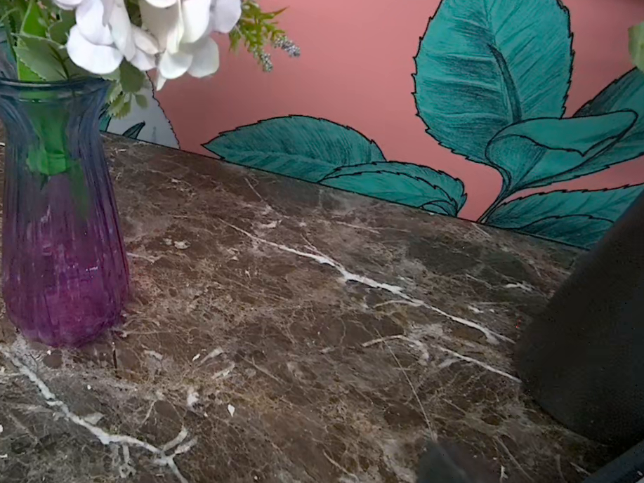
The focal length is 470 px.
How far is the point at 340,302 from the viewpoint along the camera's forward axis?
1.589 feet

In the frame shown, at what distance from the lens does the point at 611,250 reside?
408 mm

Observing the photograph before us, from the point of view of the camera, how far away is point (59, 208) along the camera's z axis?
281mm

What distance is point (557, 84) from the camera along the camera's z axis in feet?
1.942

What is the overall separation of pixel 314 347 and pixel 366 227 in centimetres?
18.9

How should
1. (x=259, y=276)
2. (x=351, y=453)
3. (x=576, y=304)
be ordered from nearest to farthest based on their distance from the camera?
(x=351, y=453), (x=576, y=304), (x=259, y=276)

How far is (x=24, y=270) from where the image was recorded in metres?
0.302

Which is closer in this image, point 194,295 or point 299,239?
point 194,295

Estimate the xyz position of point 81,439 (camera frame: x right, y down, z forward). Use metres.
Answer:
(-0.167, 0.132, 0.312)

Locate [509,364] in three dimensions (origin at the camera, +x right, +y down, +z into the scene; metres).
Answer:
(0.150, 0.096, 0.488)

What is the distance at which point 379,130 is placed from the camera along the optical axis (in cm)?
62.8

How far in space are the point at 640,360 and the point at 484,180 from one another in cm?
29.4

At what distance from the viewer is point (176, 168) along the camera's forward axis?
57.6 centimetres

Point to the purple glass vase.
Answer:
(64,263)

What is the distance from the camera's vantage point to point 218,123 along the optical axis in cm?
62.9

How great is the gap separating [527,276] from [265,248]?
27.8cm

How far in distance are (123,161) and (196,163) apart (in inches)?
3.80

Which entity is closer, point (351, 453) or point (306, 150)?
point (351, 453)
